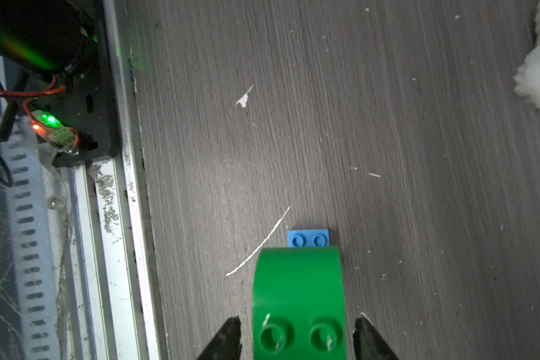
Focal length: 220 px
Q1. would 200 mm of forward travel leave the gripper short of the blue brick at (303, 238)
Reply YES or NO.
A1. NO

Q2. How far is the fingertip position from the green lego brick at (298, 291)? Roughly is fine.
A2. 1 in

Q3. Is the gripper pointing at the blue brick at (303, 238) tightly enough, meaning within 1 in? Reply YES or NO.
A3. YES

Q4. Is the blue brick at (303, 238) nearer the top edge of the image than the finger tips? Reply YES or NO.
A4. YES

